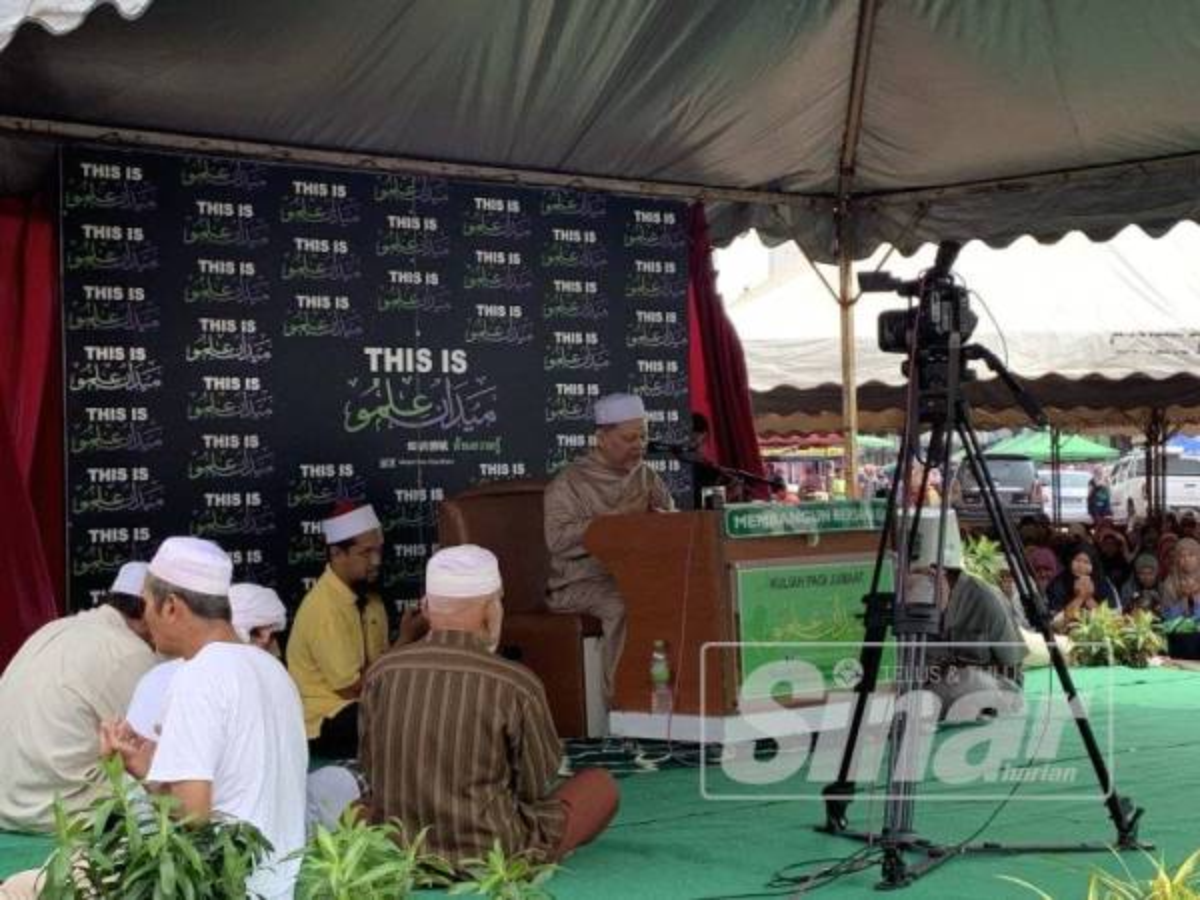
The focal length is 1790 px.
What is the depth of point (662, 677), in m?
7.96
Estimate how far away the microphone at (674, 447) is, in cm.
824.2
